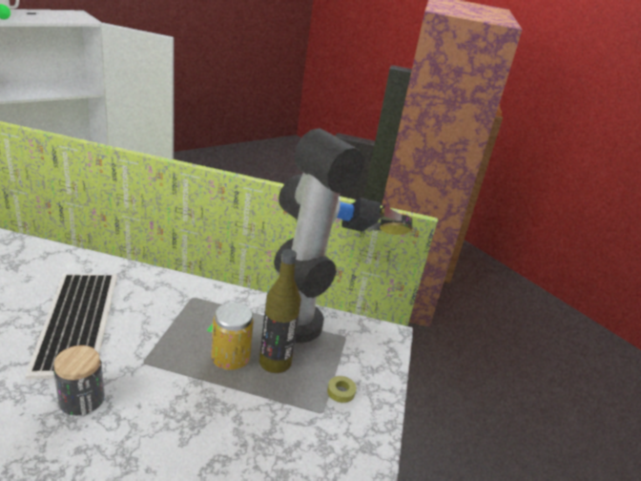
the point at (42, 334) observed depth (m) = 1.24
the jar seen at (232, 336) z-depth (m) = 1.18
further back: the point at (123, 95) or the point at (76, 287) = point at (123, 95)
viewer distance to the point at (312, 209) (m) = 1.20
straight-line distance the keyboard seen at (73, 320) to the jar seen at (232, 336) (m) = 0.40
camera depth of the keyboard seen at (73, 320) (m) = 1.29
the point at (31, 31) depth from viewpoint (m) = 2.40
